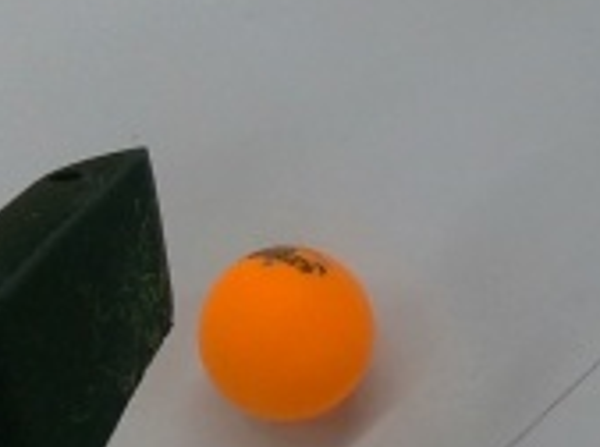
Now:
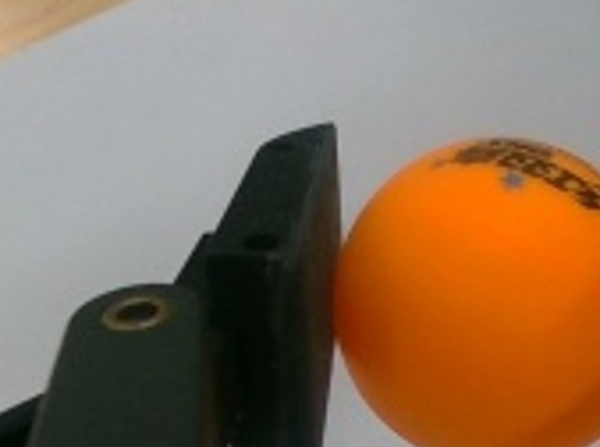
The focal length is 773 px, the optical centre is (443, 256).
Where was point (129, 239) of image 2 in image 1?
[133, 45]
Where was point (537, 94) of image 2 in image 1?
out of view
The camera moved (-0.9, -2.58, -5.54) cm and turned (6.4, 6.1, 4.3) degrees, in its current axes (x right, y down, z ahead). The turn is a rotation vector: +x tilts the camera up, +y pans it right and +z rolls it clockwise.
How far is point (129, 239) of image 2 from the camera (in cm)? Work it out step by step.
Match in image 1: (133, 45)
Lens distortion: small
Corrected for the turn = (133, 45) rotated by (-6.4, -6.1, -4.3) degrees = (29, 155)
Disparity in x = 29 - 129 = -100 px
Pixels from centre = 29 - 443 = -414 px
Depth = (focal length · move right - pixels from centre · move ahead) / disparity = (773 · (-0.9) - (-414) · (-5.54)) / (-100) = (-695.7 - 2293.56) / (-100) = -2989.26 / (-100) = 29.9 cm
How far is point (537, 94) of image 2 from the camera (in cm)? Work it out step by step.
Match in image 1: out of view, so can't triangulate
Estimated depth ≈ 38.0 cm
